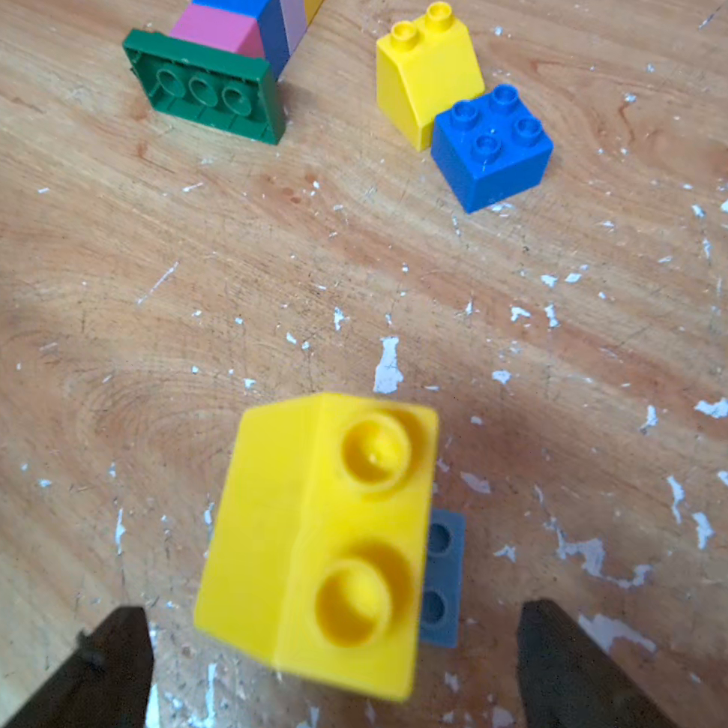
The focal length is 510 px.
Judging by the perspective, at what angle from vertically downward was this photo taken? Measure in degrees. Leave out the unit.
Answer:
22
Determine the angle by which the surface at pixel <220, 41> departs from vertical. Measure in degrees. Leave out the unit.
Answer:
87
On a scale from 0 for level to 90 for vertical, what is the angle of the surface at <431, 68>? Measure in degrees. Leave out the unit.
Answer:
40
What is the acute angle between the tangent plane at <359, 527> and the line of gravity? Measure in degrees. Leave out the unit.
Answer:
87
